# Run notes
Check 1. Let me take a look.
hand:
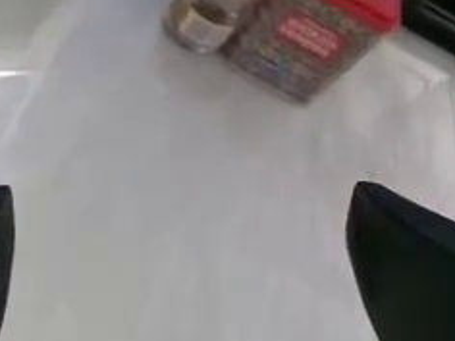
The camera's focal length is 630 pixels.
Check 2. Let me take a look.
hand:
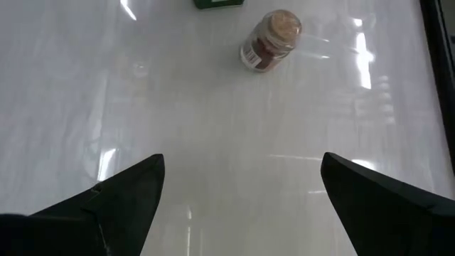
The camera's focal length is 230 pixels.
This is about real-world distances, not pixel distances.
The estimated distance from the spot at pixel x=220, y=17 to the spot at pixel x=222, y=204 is 19.5cm.
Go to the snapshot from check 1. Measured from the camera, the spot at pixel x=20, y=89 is 29.7cm away.
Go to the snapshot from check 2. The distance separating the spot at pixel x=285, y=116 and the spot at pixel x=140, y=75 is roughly 15.6cm.
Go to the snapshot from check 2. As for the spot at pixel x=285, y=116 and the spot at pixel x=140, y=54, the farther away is the spot at pixel x=285, y=116.
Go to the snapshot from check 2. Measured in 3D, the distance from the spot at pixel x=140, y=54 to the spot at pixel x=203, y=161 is 11.5cm.
